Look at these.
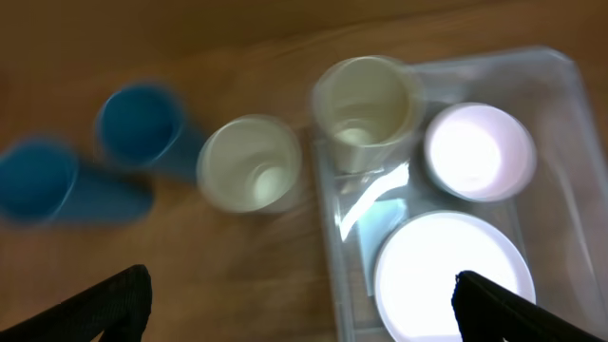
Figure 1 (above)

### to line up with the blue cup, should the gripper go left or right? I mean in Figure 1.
left

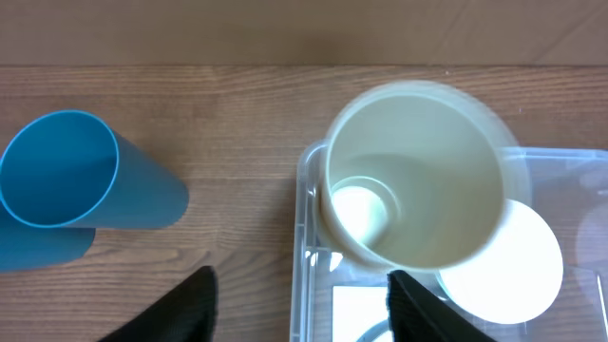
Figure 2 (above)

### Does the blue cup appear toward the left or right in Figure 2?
left

